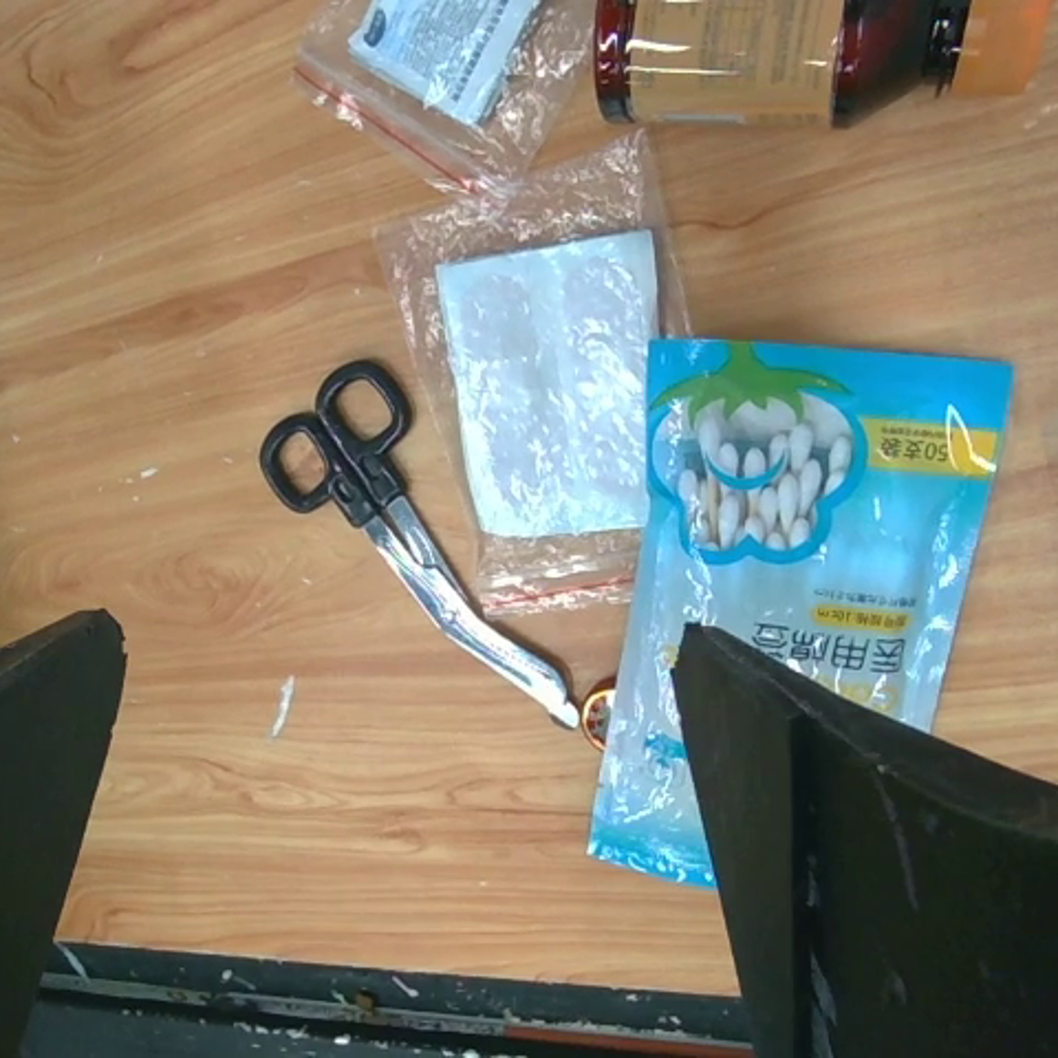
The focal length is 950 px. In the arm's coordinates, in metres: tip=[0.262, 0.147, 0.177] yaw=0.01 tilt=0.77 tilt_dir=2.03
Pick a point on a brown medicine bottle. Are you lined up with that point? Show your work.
Brown medicine bottle: at (704, 60)
Where the gripper would land, going straight down: (618, 488)
Offset right in the image ≈ 0.025 m
Offset up in the image ≈ 0.112 m
Image right, in the arm's axes = (cos(yaw), sin(yaw)) = (cos(0.01), sin(0.01)) = (1.000, 0.010)
Image up, in the arm's axes = (-sin(yaw), cos(yaw)) = (-0.010, 1.000)
Move = offset right × image right + offset up × image up = 0.025 × (1.000, 0.010) + 0.112 × (-0.010, 1.000) = (0.024, 0.112) m
Goal = tip + move = (0.262, 0.147) + (0.024, 0.112) = (0.286, 0.259) m
Length of the move = √(0.024² + 0.112²) = 0.115 m
Lined up (within 0.02 m)? 0.115 ≥ 0.02, so no
